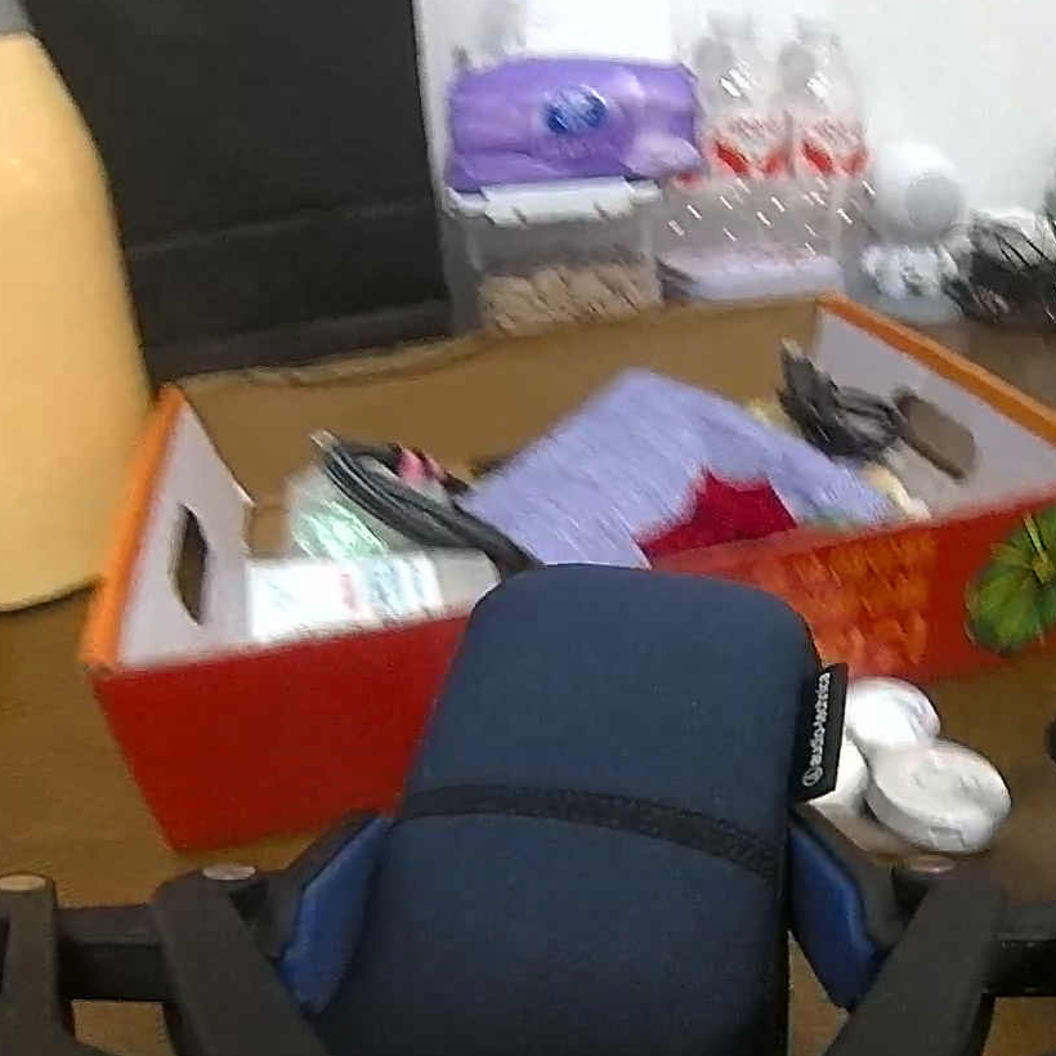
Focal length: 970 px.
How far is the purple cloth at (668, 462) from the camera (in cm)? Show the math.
Actual span ≈ 12.6 cm
Edge pixels: (467, 498), (799, 440)
Span in the image = sqrt((799 - 467)^2 + (498 - 440)^2) = 337 px
Depth = focal length * actual span / span in the image = 970 * 12.6 / 337 = 36.3 cm
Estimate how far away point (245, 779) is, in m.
0.248
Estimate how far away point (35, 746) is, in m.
0.305
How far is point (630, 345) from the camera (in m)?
0.454
